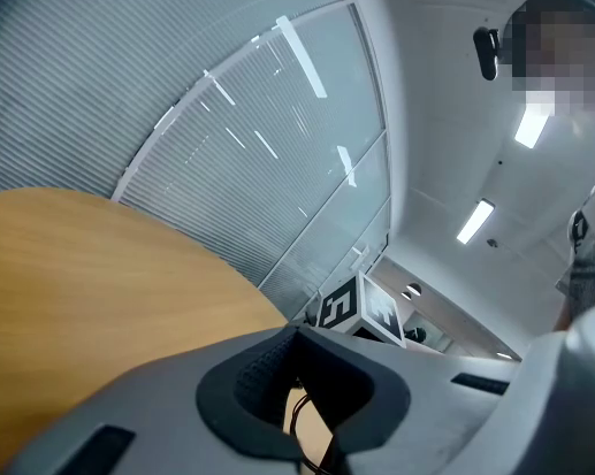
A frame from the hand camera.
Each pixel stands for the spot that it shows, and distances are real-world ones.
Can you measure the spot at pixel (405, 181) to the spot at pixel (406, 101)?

4.1 ft

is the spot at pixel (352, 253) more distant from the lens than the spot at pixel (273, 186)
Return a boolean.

True

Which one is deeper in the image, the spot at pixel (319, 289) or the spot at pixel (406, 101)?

The spot at pixel (319, 289)

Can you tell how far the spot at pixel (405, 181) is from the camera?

7.9 ft

